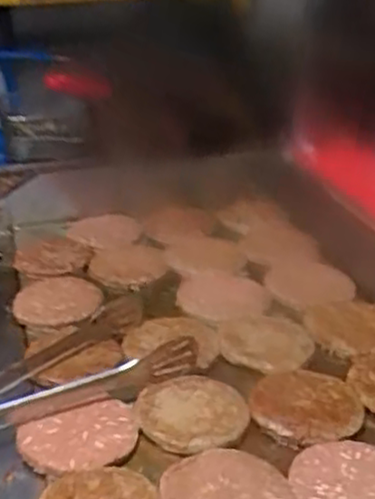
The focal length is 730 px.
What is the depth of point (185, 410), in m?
0.67
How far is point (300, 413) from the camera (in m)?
0.68
